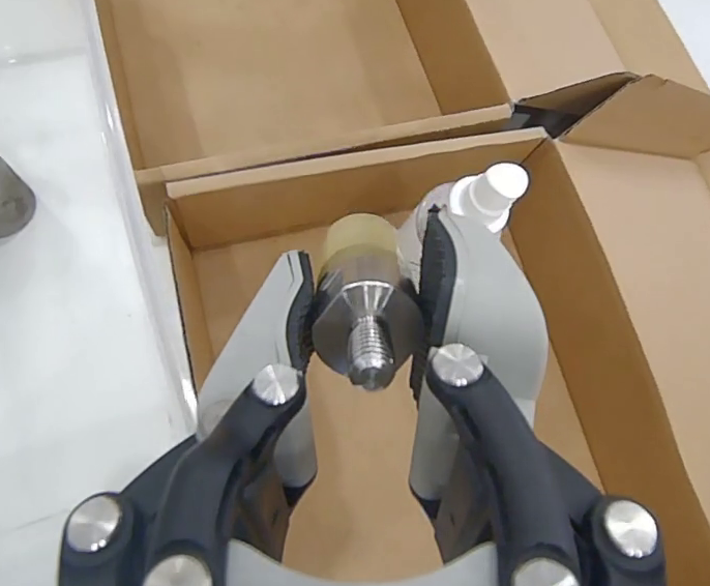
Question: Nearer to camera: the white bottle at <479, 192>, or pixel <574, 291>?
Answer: white bottle at <479, 192>

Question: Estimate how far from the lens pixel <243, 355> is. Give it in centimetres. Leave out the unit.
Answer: 10.0

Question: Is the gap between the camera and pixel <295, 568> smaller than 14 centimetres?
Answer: nope

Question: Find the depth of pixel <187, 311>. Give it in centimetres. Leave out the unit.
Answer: 23.2

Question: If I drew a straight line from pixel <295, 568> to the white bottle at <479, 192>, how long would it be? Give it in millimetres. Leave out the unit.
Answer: 209

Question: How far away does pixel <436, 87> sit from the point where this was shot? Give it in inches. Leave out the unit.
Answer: 13.5

